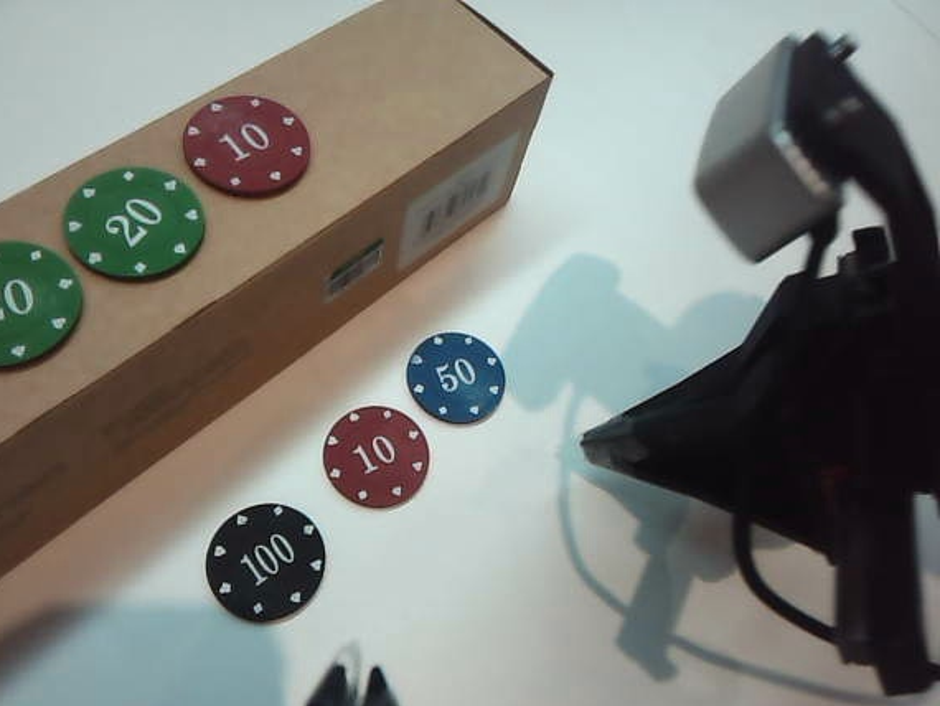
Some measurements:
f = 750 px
**Suppose the red chip seen at (244,141) got nudged directly toward the blue chip seen at (454,375). Would it move to the right or left in the image?**
right

**If fog creeps into the image from the top edge, which of the blue chip seen at (454,375) or the red chip seen at (244,141) is swallowed first?**
the red chip

**Suppose a bug flipped the camera feed horizontally. Would the blue chip seen at (454,375) then show up to the right or left of the red chip seen at (244,141)?**
left

